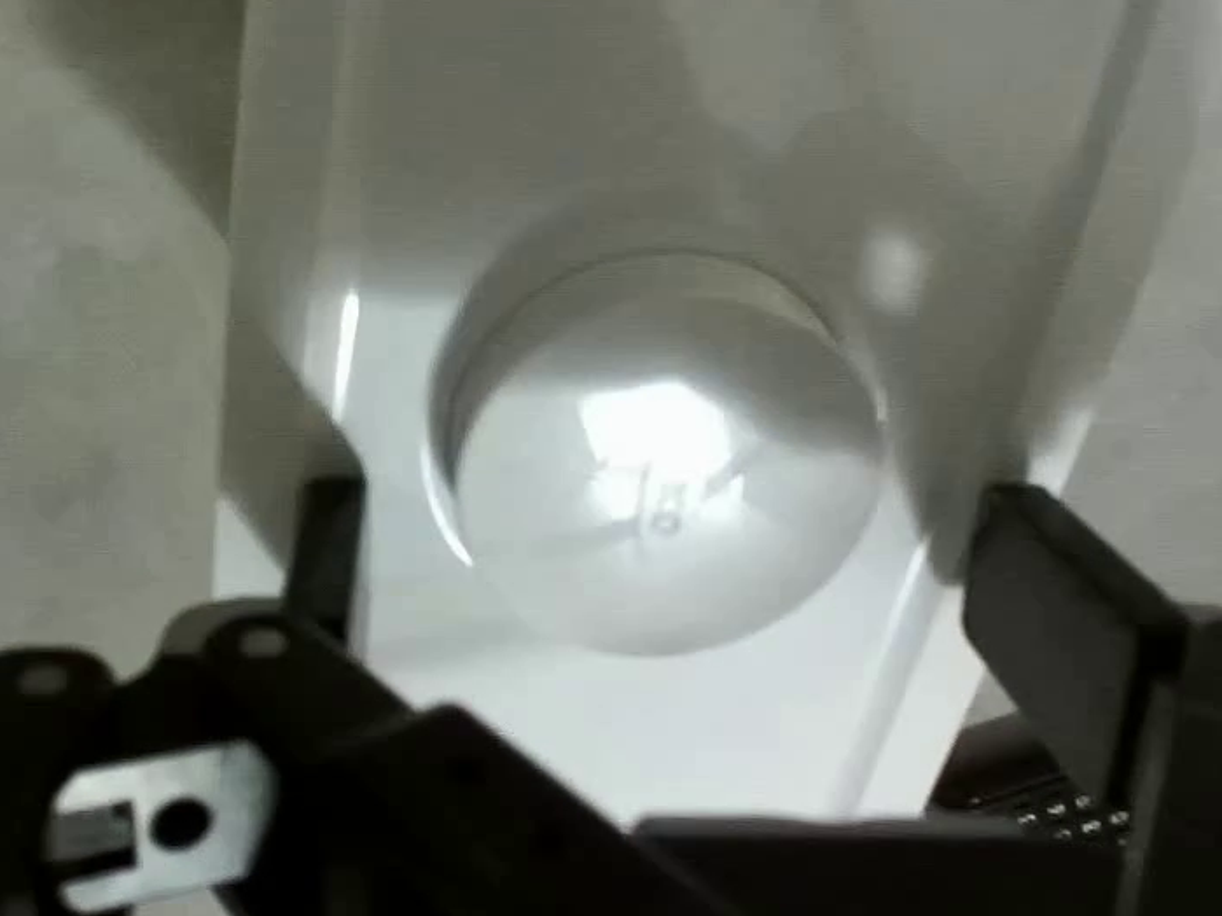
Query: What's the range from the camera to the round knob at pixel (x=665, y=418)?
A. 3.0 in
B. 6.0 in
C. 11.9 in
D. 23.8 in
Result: B
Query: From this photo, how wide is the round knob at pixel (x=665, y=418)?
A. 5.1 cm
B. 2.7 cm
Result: A
